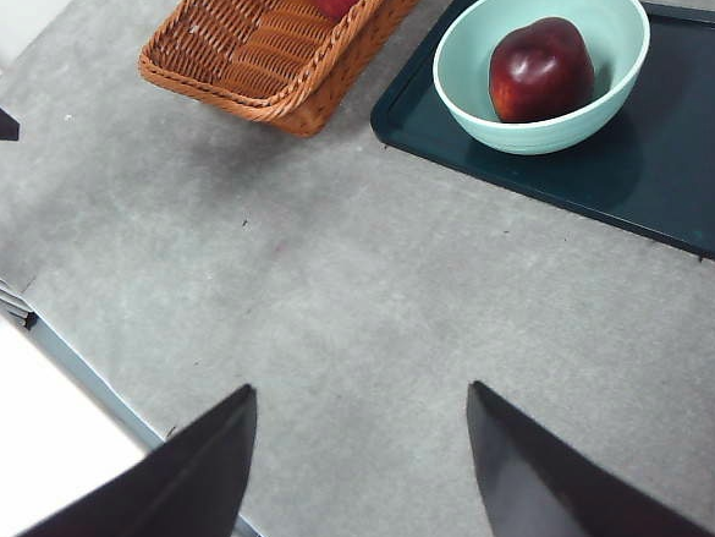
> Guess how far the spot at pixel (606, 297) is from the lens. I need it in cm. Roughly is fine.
About 30 cm.
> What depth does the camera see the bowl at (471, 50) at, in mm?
About 365 mm.
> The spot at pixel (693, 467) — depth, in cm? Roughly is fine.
About 25 cm.
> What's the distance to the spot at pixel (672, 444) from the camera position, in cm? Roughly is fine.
About 26 cm.
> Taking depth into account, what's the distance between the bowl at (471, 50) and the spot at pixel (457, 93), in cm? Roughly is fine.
About 4 cm.
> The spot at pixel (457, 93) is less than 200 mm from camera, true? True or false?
False.
